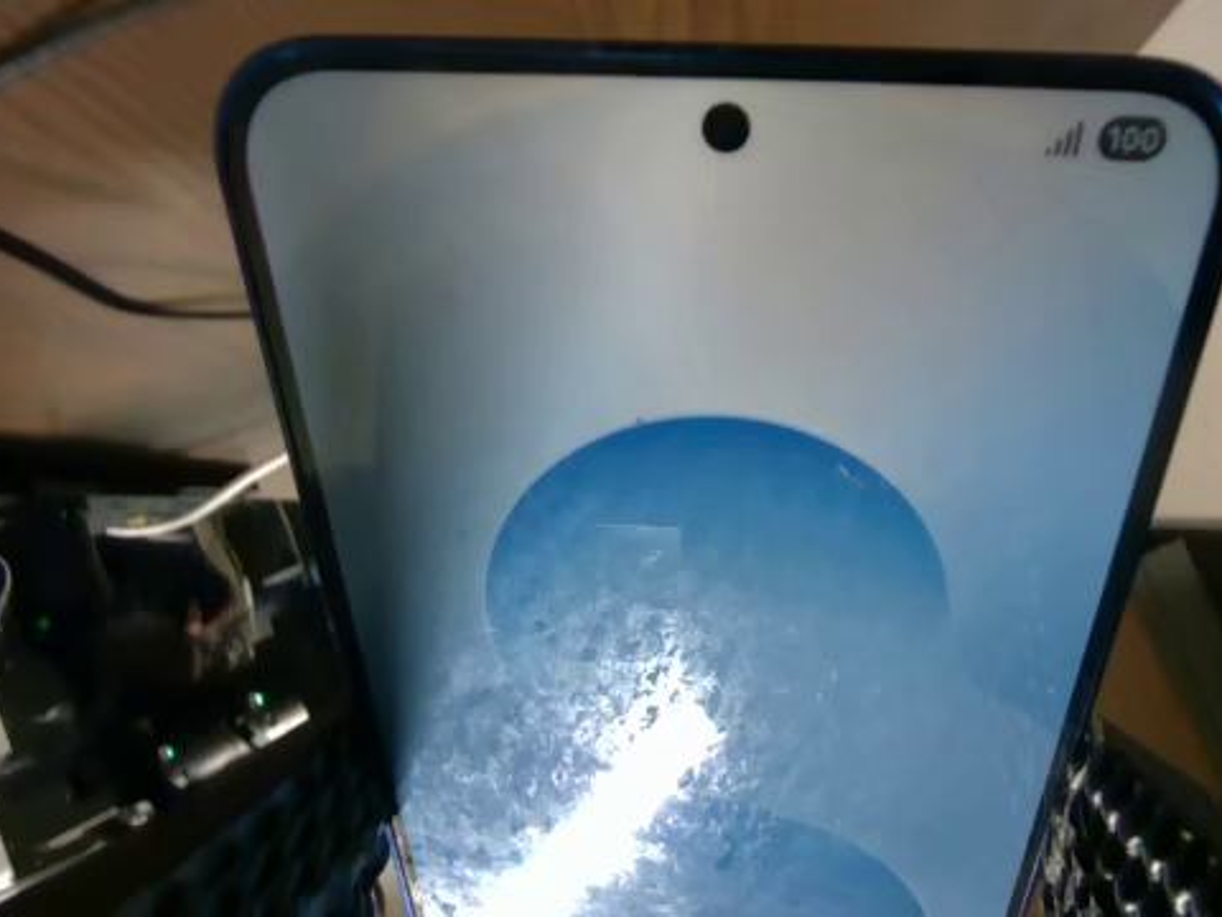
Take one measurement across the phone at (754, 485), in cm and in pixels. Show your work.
Physical size ≈ 7.7 cm
Edges: (296, 474), (1153, 495)
Size in pixels = sqrt((1153 - 296)^2 + (495 - 474)^2) = 857 px
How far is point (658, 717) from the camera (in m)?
0.084
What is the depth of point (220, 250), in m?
0.355
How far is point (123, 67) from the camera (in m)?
0.241
